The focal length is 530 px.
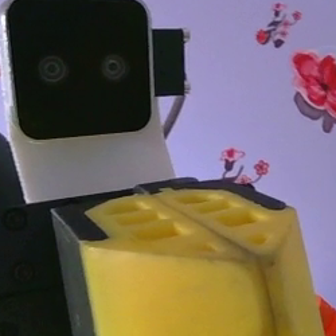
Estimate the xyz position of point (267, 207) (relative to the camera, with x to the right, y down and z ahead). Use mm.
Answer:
(24, 9, 122)

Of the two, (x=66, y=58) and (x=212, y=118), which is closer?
(x=66, y=58)

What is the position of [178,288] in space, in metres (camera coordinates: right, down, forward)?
(0.002, 0.021, 0.094)

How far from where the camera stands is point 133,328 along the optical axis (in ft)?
0.320

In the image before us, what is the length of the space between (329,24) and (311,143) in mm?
164

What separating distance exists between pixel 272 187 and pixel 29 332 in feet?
1.954

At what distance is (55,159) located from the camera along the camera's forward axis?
16.3 centimetres

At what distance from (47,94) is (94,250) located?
0.229 feet

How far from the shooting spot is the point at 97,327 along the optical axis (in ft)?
0.335

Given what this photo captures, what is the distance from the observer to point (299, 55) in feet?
2.305

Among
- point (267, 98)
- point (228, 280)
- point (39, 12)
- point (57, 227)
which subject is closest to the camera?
point (228, 280)

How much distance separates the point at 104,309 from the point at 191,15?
0.646 metres

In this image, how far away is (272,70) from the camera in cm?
70.5

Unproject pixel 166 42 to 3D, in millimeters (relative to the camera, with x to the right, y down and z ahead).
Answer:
(0, -41, 175)

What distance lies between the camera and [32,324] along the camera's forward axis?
0.151 m

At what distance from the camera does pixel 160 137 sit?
175 mm

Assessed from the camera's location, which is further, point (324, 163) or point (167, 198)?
point (324, 163)

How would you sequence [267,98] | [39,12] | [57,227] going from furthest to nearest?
1. [267,98]
2. [39,12]
3. [57,227]

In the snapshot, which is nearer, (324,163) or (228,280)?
(228,280)

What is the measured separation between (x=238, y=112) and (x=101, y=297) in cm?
62.8

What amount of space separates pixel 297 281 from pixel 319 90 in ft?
2.119

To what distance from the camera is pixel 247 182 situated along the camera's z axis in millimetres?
718

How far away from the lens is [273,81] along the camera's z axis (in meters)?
0.706
